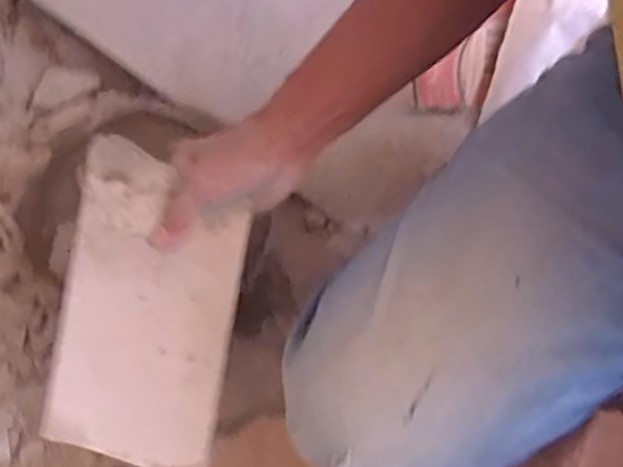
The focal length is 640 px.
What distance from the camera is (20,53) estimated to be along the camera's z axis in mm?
809

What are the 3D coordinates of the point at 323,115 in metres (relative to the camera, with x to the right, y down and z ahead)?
(0.008, -0.082, 0.451)

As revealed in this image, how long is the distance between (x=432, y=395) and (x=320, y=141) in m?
0.196

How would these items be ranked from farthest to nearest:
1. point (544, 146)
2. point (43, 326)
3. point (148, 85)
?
1. point (148, 85)
2. point (43, 326)
3. point (544, 146)

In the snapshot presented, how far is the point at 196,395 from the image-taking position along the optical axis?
1.564 feet

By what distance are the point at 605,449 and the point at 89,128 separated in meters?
0.550

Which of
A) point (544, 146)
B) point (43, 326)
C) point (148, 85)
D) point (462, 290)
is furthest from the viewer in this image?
point (148, 85)

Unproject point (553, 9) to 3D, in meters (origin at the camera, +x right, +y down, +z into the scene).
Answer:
(0.272, -0.253, 0.768)

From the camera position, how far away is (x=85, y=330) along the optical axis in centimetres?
45.2

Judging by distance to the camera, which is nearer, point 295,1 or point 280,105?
point 280,105

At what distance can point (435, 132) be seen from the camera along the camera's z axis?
0.798 metres

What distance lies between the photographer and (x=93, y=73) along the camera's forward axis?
79.5 cm

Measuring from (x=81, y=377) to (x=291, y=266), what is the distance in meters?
0.357

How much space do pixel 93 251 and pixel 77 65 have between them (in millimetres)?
445

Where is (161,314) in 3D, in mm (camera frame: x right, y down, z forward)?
(-112, 61, 465)

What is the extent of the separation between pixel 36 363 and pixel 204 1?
48.2 centimetres

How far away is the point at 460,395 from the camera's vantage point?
36.2 centimetres

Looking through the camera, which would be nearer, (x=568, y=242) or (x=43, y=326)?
(x=568, y=242)

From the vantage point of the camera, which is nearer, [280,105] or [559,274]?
[559,274]

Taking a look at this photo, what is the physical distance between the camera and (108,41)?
773mm

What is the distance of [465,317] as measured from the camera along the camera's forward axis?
0.372 m

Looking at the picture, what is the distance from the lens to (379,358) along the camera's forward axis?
1.208ft

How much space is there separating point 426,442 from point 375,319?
2.94 inches
